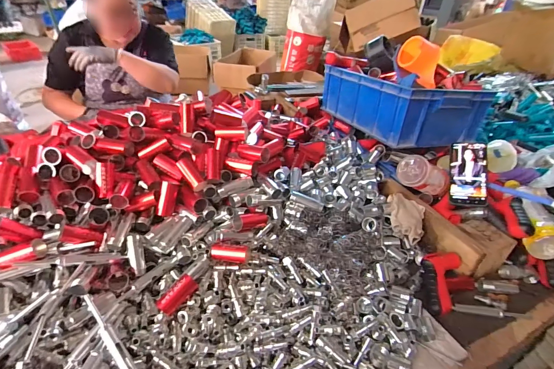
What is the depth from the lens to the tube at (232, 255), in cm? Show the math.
Edge pixels: (209, 252), (249, 255)
Physical size across the line of sight ≈ 6.8 cm
Apparent size = √((249 − 209)² + (255 − 252)²) = 40 px
Focal length ≈ 310 px
Depth = focal length × physical size ÷ apparent size = 310 × 6.8 ÷ 40 = 52.7 cm
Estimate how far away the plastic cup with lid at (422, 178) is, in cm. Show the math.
Edge pixels: (397, 164), (449, 185)
Physical size across the line of sight ≈ 12.5 cm
Apparent size = √((449 − 397)² + (185 − 164)²) = 56 px
Depth = focal length × physical size ÷ apparent size = 310 × 12.5 ÷ 56 = 69.2 cm
